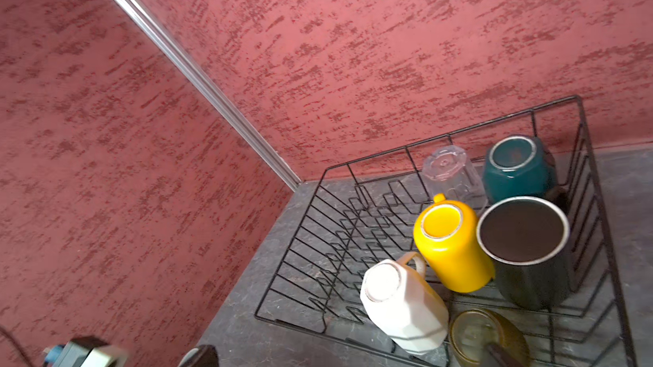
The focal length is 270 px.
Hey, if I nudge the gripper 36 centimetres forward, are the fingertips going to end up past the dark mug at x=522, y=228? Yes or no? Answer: Yes.
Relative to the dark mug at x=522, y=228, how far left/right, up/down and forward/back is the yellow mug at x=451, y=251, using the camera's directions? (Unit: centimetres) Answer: 5.7 to the left, 2.8 down, 3.9 forward
